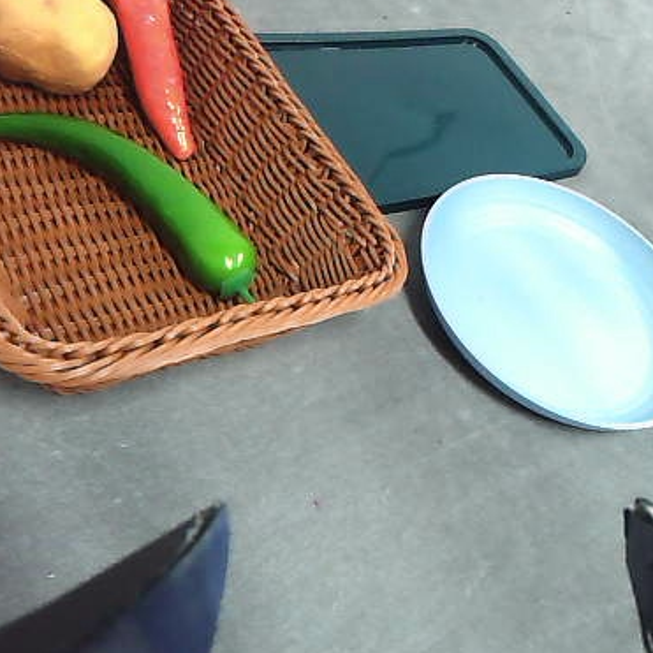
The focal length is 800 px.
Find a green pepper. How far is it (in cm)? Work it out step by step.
Location: (120, 178)
Opposite edges: (17, 113), (256, 272)
Size in pixels = √((256 - 17)² + (272 - 113)²) = 287 px
Real size ≈ 14.2 cm
Depth = focal length · real size / size in pixels = 800 · 14.2 / 287 = 39.6 cm
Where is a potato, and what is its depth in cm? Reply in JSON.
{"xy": [22, 16], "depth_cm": 38.5}
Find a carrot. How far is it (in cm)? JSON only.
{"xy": [145, 41], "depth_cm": 43.1}
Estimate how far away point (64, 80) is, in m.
0.414
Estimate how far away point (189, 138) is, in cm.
43.7
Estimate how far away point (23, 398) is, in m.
0.342
